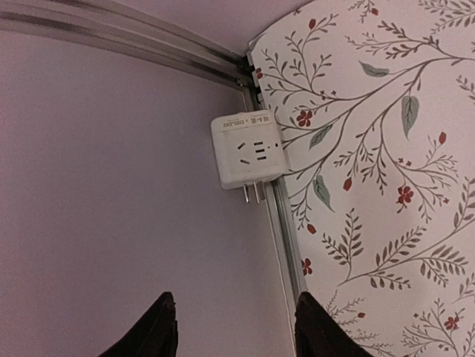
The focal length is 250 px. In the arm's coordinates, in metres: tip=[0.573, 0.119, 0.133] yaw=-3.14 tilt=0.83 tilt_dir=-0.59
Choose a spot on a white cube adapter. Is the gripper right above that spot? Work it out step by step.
White cube adapter: at (246, 137)
Where the gripper would land: (344, 238)
Offset right in the picture ≈ -0.073 m
Offset up in the picture ≈ 0.082 m
Picture right, in the arm's axes = (cos(yaw), sin(yaw)) = (cos(-3.14), sin(-3.14)) = (-1.000, -0.002)
Picture up, in the arm's axes = (-sin(yaw), cos(yaw)) = (0.002, -1.000)
Move = offset right × picture right + offset up × picture up = -0.073 × (-1.000, -0.002) + 0.082 × (0.002, -1.000) = (0.073, -0.082) m
Target = tip + move = (0.573, 0.119) + (0.073, -0.082) = (0.646, 0.037) m
Distance to move = √(0.073² + (-0.082)²) = 0.110 m
Lined up (within 0.02 m)? 0.110 ≥ 0.02, so no
